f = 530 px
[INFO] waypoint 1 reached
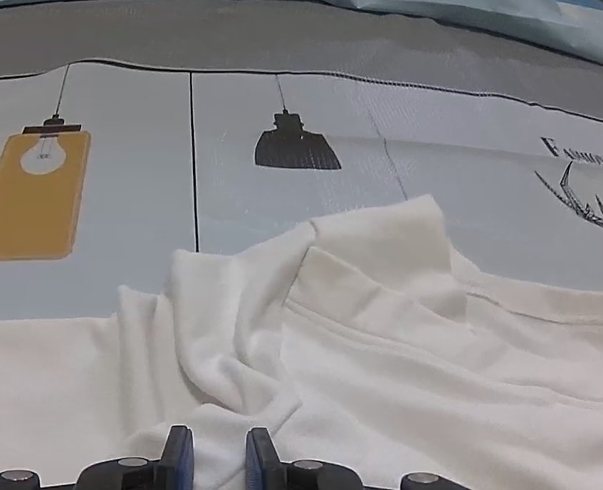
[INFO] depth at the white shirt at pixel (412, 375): 21.3 centimetres
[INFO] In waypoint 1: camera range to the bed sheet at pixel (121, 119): 34.4 centimetres
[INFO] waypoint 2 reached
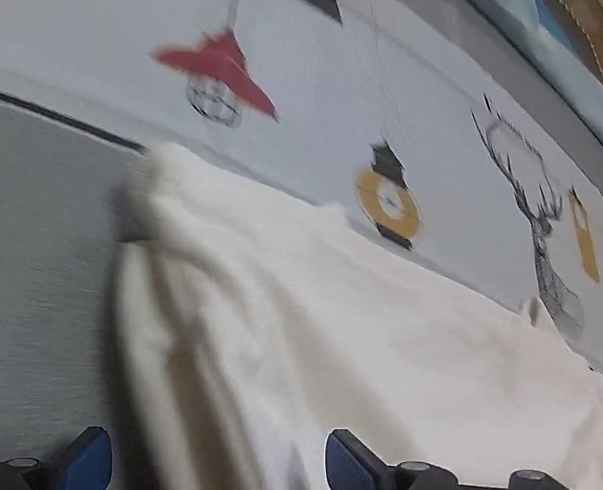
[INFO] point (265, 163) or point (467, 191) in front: point (265, 163)
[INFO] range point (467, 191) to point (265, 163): 21.2 centimetres
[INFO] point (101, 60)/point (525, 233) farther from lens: point (525, 233)
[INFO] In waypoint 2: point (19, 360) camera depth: 16.9 centimetres
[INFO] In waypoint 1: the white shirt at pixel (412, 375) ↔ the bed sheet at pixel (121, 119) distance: 25.6 centimetres
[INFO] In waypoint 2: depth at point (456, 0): 62.3 centimetres
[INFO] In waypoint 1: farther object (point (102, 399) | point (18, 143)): point (18, 143)
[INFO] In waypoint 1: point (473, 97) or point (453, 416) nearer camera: point (453, 416)
